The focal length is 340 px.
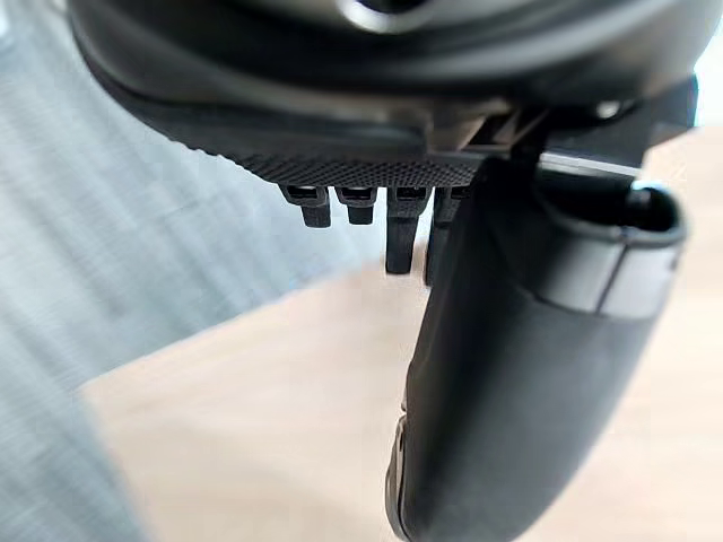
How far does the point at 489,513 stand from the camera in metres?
0.066

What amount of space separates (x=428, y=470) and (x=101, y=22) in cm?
8.7

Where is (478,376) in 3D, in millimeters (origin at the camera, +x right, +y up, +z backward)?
(17, -14, -55)

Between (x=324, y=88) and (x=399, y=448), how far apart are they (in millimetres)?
78

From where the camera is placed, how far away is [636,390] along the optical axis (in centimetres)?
15.3

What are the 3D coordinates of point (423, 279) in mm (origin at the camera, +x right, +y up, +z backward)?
(27, 5, -194)

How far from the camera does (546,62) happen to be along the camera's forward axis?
0.040 metres

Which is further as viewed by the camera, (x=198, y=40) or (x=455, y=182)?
(x=455, y=182)

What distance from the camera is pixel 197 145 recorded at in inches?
2.37

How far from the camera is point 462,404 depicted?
2.28 inches

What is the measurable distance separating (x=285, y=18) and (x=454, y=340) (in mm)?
50

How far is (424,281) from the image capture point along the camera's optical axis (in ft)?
0.637

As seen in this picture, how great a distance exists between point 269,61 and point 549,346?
5.3 centimetres

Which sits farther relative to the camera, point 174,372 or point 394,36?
point 174,372

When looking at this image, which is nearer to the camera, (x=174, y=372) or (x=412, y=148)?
(x=412, y=148)

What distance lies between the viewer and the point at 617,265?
0.043 m

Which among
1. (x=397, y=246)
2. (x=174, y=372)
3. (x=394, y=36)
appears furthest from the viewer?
(x=174, y=372)

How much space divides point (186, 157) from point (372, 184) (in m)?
0.926

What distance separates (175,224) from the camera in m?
0.760

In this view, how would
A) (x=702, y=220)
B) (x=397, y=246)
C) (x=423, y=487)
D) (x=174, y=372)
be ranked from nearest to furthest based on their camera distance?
1. (x=423, y=487)
2. (x=397, y=246)
3. (x=702, y=220)
4. (x=174, y=372)

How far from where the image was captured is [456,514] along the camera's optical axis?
6.8cm

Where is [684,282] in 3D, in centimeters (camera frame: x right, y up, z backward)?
(14.0, 0.2, -15.3)

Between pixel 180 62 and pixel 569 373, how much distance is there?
6.8 cm
